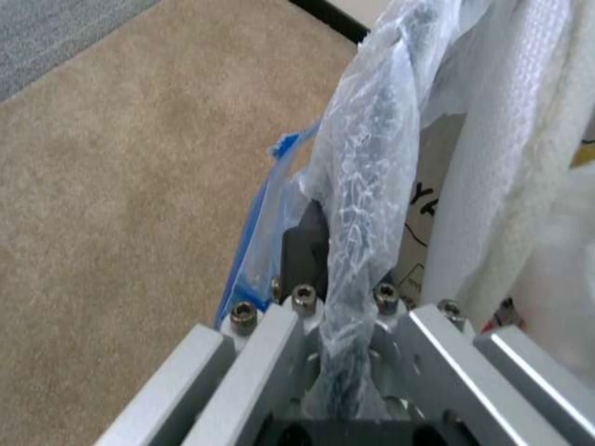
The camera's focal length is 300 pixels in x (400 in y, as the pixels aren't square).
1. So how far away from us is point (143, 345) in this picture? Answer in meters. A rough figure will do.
0.38 m
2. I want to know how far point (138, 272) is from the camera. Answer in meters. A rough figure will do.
0.42 m
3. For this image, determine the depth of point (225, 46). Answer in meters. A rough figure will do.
0.72 m
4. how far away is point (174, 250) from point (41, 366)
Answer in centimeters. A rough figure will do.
18 cm
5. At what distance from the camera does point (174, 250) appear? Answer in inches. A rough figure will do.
18 in
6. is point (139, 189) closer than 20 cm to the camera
no
